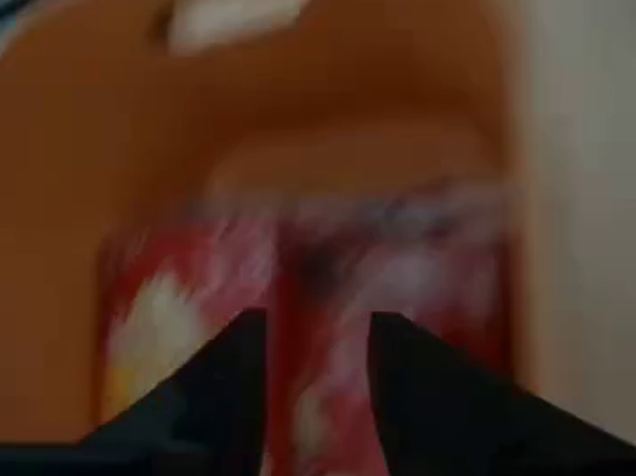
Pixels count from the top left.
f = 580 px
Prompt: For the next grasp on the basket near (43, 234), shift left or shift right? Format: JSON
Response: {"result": "left"}

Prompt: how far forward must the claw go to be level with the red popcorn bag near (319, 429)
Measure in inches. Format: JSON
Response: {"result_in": 1.7}

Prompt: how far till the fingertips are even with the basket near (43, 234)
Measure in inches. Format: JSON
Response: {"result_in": 4.7}

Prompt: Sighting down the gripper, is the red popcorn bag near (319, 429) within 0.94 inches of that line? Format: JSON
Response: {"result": false}

